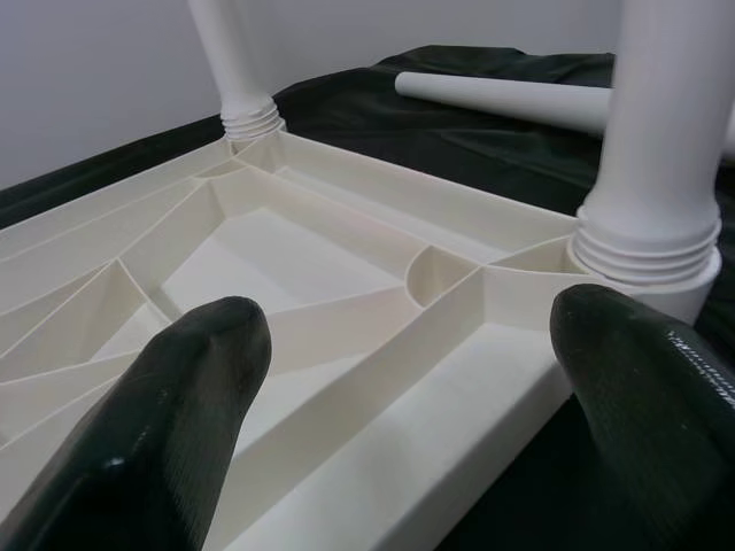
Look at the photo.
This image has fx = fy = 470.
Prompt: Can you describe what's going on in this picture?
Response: A white plastic piece that looks like an upside-down table or stool rests on dark fabric, with two legs standing up from its corners and its ribbed underside showing. Another white tube lies on the fabric behind it, against a plain pale wall. Two dark gripper fingers reach in from the bottom of the view.

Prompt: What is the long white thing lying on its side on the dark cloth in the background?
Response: It is a smooth white tube that looks like a loose leg for the piece in front.

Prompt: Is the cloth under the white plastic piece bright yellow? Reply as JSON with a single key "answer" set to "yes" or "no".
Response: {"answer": "no"}

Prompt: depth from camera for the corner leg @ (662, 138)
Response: 156 mm

